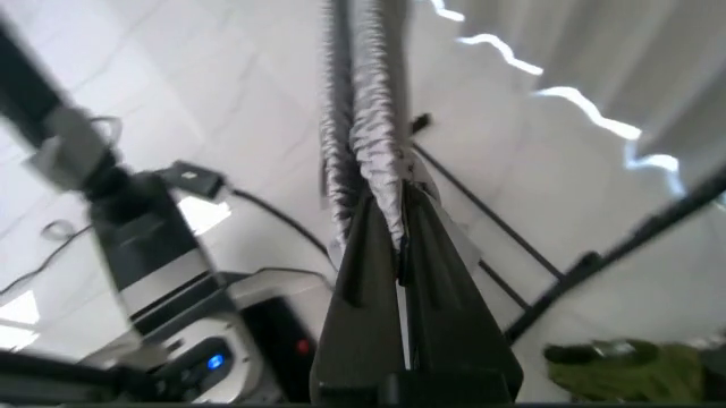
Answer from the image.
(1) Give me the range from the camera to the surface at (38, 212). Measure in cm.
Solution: 130.6 centimeters
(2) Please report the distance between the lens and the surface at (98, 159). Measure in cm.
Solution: 59.4 centimeters
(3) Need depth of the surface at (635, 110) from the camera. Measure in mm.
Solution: 1188 millimeters
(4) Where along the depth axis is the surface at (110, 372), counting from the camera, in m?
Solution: 0.412 meters
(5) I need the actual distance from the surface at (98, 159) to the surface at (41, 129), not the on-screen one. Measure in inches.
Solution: 3.4 inches
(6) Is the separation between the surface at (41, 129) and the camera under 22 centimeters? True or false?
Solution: false
